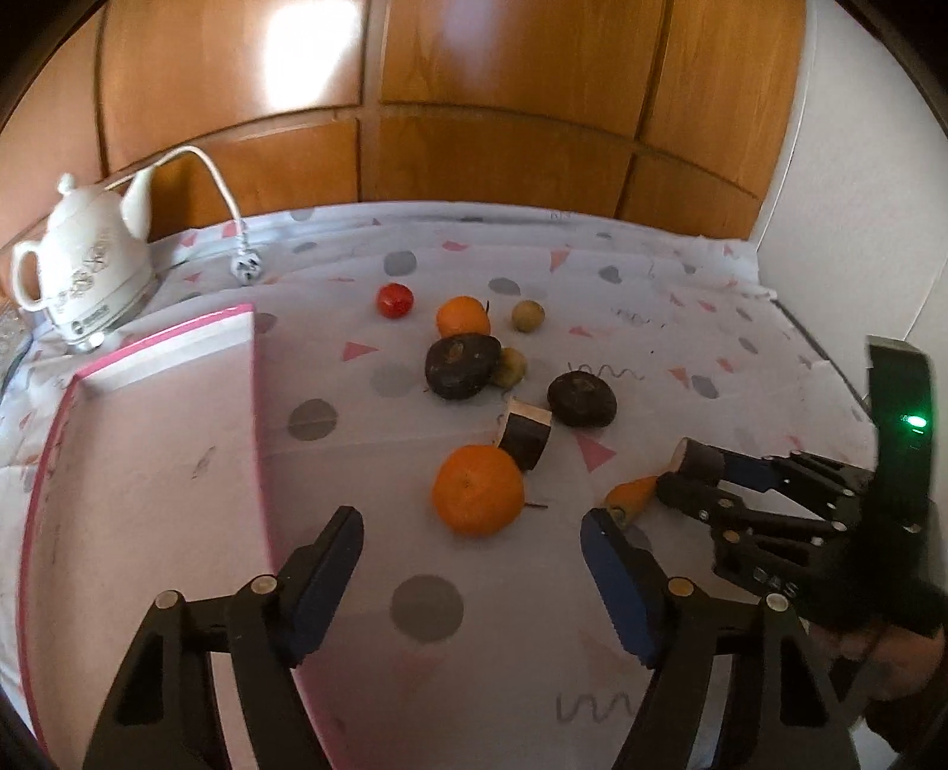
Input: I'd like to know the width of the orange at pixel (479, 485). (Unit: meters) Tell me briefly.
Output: The orange at pixel (479, 485) is approximately 0.040 m in width.
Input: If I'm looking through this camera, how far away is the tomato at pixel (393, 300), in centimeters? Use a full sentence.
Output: The z-distance from the camera to the tomato at pixel (393, 300) is 26.0 cm.
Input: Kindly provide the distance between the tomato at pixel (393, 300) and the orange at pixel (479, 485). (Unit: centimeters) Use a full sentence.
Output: The straight-line distance between the tomato at pixel (393, 300) and the orange at pixel (479, 485) is 17.1 cm.
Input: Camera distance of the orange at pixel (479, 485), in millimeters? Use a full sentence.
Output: The z-distance from the camera to the orange at pixel (479, 485) is 148 mm.
